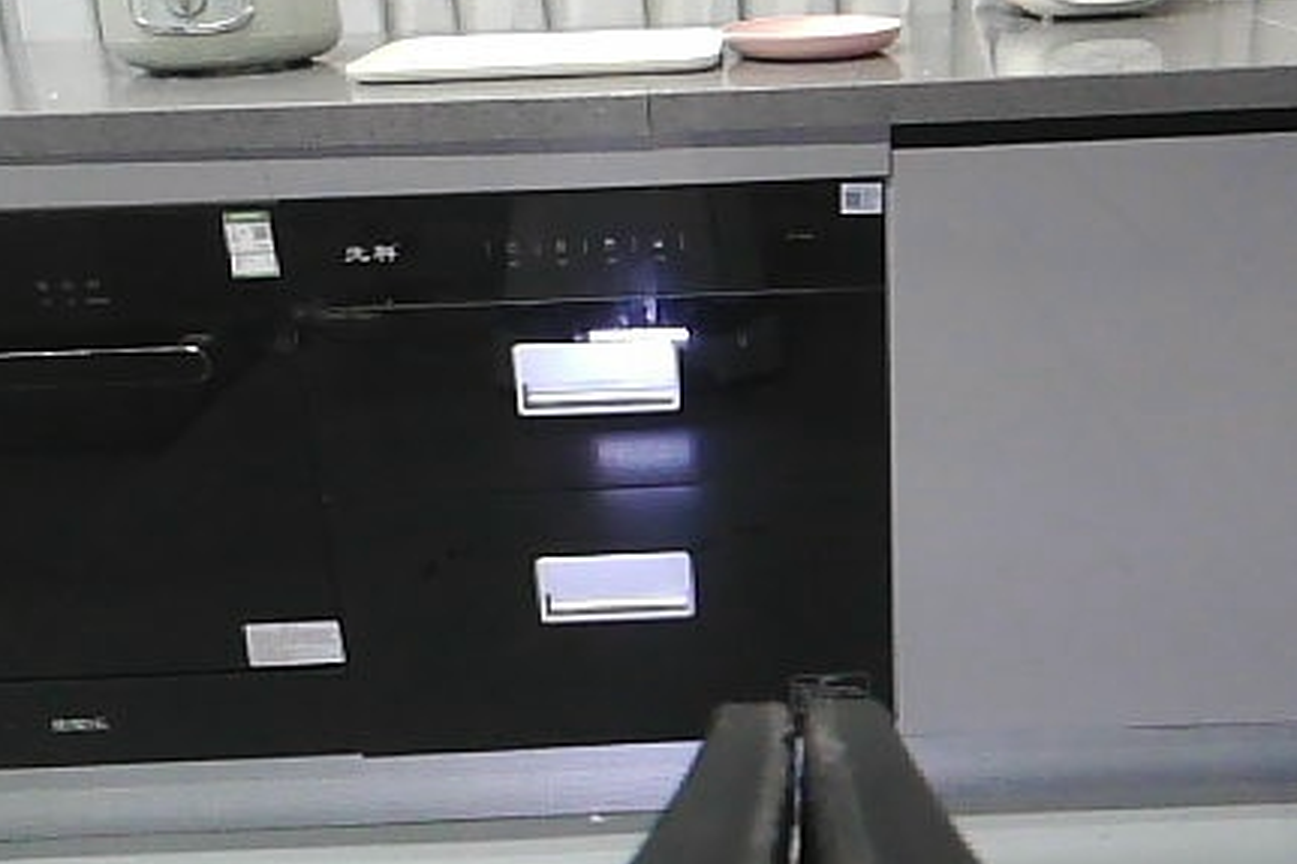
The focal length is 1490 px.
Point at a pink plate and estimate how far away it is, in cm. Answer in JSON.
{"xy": [774, 37], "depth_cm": 159.4}
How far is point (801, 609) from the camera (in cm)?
160.6
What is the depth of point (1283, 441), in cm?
153.0
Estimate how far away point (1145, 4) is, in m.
1.784
